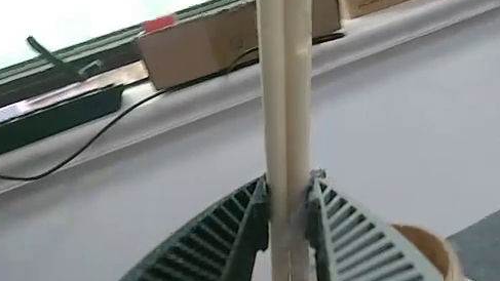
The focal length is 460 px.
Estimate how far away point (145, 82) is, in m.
0.44
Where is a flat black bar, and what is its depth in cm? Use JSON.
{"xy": [31, 124], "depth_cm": 37.1}
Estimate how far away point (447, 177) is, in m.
0.53
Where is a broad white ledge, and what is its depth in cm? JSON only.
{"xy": [427, 19], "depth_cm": 45.1}
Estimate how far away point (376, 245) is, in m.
0.10
